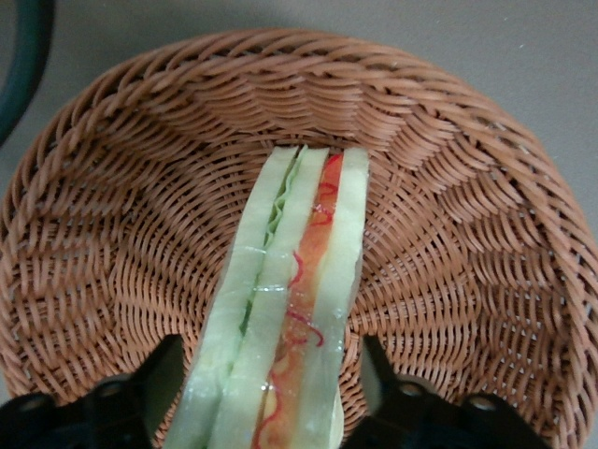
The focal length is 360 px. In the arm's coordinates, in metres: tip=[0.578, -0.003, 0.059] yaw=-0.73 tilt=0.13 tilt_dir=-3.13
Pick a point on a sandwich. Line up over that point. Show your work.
Sandwich: at (290, 300)
Spot straight below the gripper: (287, 301)
Offset right in the picture: about 0.012 m
Offset up in the picture: about 0.036 m
Picture right, in the arm's axes = (cos(yaw), sin(yaw)) = (cos(-0.73), sin(-0.73)) = (0.745, -0.667)
Picture up, in the arm's axes = (-sin(yaw), cos(yaw)) = (0.667, 0.745)
Move = offset right * picture right + offset up * picture up = 0.012 * (0.745, -0.667) + 0.036 * (0.667, 0.745) = (0.033, 0.019) m
Goal = tip + move = (0.578, -0.003) + (0.033, 0.019) = (0.611, 0.016) m
Distance to move = sqrt(0.033^2 + 0.019^2) = 0.038 m
Lined up already (within 0.02 m)? 0.038 >= 0.02, so no
